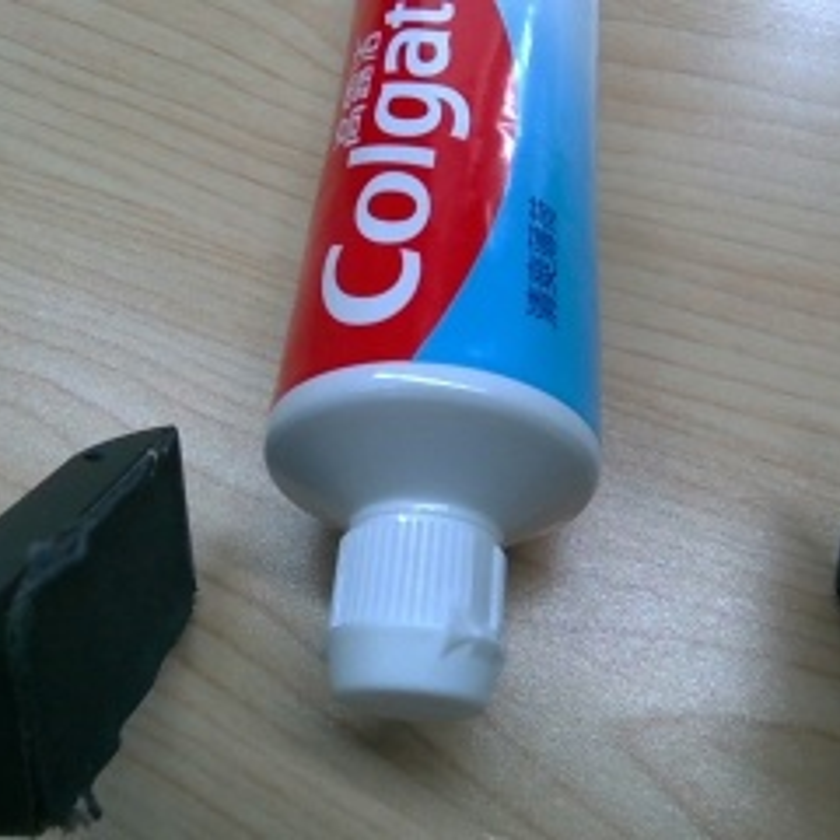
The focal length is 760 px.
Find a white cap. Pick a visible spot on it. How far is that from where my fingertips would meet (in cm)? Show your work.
Where the fingertips would meet: pixel (506, 463), depth ≈ 11.2 cm
White cap: pixel (418, 607), depth ≈ 7.2 cm
Ahead = object depth - fingertip depth = 7.2 - 11.2 = -4.0 cm
Right of the fingertips ≈ -1.2 cm
Down from the fingertips ≈ 1.1 cm
Total distance = √(ahead² + right² + down²) = √((-4.0)² + (-1.2)² + 1.1²) = 4.3 cm
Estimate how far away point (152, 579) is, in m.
0.079
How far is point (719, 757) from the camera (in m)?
0.092
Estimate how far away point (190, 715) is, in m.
0.094
